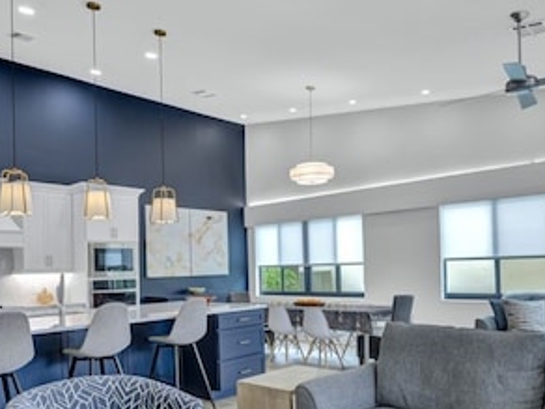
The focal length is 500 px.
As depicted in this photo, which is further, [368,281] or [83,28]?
[368,281]

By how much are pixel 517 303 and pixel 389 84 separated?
9.73 feet

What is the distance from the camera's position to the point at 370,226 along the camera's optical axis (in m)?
7.96

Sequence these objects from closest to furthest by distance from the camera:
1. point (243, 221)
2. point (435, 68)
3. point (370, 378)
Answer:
point (370, 378)
point (435, 68)
point (243, 221)

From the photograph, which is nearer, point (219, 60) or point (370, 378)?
point (370, 378)

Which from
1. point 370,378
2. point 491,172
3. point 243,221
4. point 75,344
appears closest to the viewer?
point 370,378

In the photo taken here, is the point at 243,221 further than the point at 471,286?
Yes

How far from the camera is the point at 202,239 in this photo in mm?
8092

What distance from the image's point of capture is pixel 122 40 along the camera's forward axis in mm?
5343

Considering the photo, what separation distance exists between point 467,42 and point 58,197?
4768mm

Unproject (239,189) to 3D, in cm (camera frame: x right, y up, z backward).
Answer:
(-60, 21, -895)

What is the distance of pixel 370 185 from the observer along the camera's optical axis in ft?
26.2

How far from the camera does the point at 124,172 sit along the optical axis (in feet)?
23.5

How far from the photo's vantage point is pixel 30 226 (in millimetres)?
5738

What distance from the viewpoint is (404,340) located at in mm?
2848

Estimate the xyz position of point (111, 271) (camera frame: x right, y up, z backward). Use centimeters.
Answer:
(-206, -87, -620)

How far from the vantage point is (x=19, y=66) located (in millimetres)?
6168

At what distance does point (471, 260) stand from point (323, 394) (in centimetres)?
518

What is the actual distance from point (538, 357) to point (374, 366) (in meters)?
0.85

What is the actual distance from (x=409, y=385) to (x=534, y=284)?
4.72 meters

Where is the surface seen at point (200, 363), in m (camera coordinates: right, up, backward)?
(-0.67, -1.47, -4.41)

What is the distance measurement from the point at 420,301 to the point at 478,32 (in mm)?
3802

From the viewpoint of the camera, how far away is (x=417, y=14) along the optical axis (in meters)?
4.56
